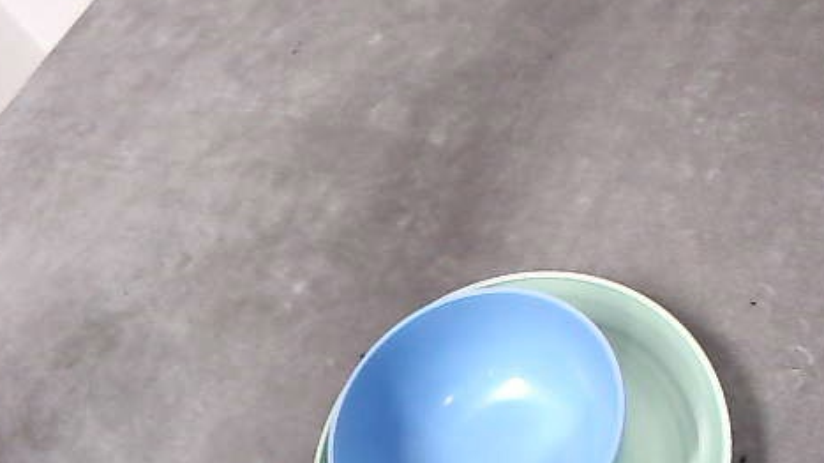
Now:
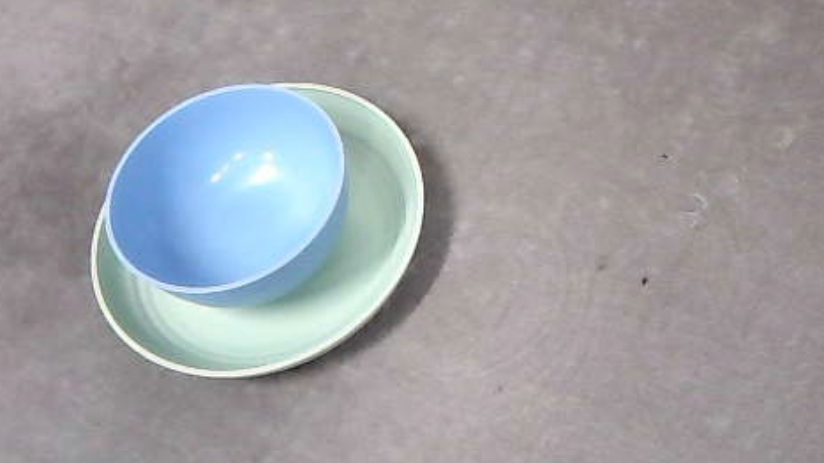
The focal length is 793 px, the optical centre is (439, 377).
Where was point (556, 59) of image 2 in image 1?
[618, 203]
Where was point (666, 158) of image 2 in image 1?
[755, 304]
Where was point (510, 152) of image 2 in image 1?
hidden
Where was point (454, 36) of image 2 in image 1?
[505, 191]
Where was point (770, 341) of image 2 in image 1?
out of view
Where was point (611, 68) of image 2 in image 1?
[681, 205]
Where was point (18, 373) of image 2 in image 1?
out of view
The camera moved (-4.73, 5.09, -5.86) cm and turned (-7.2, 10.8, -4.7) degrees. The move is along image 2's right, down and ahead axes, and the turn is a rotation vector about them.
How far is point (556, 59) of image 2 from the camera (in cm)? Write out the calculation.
In image 1: (618, 203)
Lens distortion: small
Corrected for the turn = (618, 203) rotated by (7.2, -10.8, 4.7) degrees = (487, 110)
Parallax in x = 487 − 556 = -69 px
Pixels from centre = 487 − 439 = 48 px
Depth = (focal length × move right − pixels from centre × move ahead) / parallax = (793 × (-4.73) − 48 × (-5.86)) / (-69) = (-3750.89 − (-281.28)) / (-69) = -3469.61 / (-69) = 50.3 cm
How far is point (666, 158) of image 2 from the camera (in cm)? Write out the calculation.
In image 1: (755, 304)
Lens distortion: small
Corrected for the turn = (755, 304) rotated by (7.2, -10.8, 4.7) degrees = (605, 228)
Parallax in y = 228 − 158 = 70 px
Pixels from centre = 228 − 377 = -149 px
Depth = (focal length × move down − pixels from centre × move ahead) / parallax = (793 × 5.09 − (-149) × (-5.86)) / 70 = (4036.37 − 873.14) / 70 = 3163.23 / 70 = 45.2 cm
